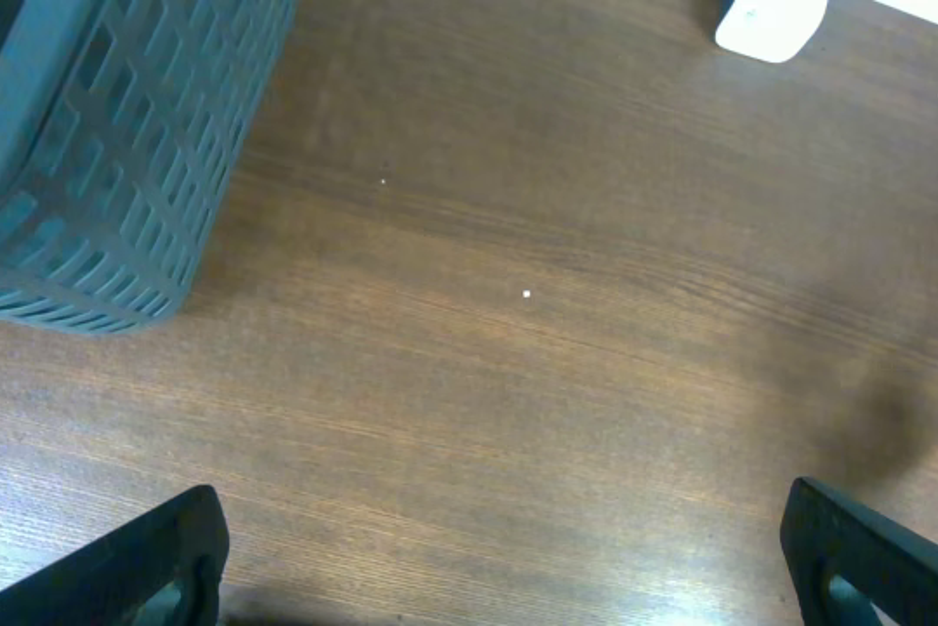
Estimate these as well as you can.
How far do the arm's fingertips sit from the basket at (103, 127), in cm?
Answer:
25.8
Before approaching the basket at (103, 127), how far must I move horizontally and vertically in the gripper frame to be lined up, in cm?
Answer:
left 17.7 and up 3.8
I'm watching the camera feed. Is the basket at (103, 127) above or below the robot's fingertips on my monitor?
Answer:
above
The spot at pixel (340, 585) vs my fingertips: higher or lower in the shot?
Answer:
lower
